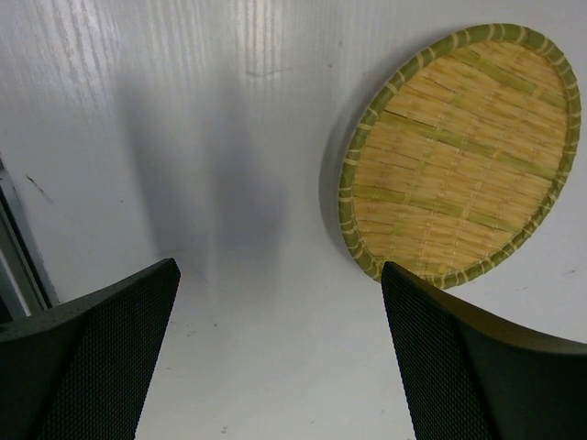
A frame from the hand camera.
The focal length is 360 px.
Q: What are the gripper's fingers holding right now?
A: Nothing
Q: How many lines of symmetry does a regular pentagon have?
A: Five
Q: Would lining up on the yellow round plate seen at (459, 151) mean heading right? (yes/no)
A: Yes
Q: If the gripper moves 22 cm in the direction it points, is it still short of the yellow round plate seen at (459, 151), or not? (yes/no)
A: No
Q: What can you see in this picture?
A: A round woven tray on a pale surface, two dark gripper fingers, and a dark strip at the left edge.
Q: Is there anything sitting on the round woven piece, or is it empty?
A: It's empty
